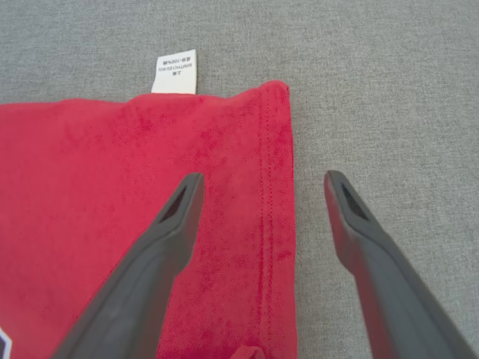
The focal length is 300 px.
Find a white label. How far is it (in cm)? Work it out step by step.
Position in the image: (176, 72)
Opposite edges: (156, 71), (196, 71)
Span in pixels = 196 − 156 = 40 px
Actual span ≈ 2.6 cm
Depth = focal length × actual span / span in pixels = 300 × 2.6 / 40 = 19.5 cm
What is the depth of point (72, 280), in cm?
15.2
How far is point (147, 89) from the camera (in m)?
0.187
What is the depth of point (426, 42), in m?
0.211
